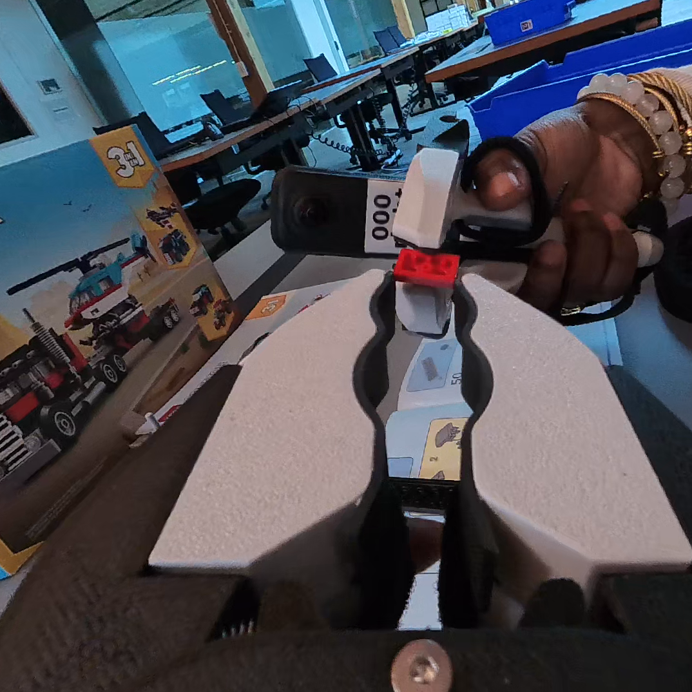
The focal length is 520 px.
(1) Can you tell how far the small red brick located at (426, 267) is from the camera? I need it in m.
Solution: The camera is 0.136 m from the small red brick located at (426, 267).
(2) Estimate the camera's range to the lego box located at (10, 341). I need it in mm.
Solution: I'd estimate 336 mm.
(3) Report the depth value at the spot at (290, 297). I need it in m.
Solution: Maybe 0.519 m.
